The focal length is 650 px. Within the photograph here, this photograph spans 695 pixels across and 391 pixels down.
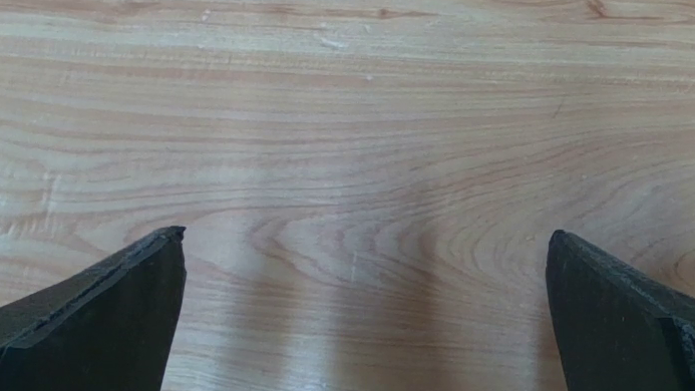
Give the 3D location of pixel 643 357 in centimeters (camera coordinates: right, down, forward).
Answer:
(4.5, 2.5, 9.9)

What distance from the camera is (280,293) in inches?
8.87

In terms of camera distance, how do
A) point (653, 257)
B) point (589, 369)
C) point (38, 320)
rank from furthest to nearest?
1. point (653, 257)
2. point (589, 369)
3. point (38, 320)

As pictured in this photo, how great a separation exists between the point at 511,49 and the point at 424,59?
31 mm

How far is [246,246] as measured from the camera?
22.8cm

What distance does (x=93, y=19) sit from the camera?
0.790ft

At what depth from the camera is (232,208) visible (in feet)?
0.75

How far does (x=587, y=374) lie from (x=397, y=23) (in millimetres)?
148

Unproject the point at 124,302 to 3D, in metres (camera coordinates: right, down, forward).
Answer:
(-0.037, 0.018, 0.111)

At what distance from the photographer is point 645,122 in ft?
0.73

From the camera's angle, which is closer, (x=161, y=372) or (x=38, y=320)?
(x=38, y=320)

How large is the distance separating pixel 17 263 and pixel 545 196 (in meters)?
0.19

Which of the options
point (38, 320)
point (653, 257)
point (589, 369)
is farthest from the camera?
point (653, 257)

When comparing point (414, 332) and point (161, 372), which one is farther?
point (414, 332)

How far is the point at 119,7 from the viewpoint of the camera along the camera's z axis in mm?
241

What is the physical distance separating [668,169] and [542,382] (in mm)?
85

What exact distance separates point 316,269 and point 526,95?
0.312ft

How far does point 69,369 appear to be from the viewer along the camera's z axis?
91mm

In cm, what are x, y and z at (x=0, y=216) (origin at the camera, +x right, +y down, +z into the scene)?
(-12.3, 0.7, 23.5)

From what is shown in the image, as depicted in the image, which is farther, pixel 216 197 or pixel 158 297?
pixel 216 197

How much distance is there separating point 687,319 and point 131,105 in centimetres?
19.8

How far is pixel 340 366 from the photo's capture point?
0.22 metres

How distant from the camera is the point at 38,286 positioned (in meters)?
0.23
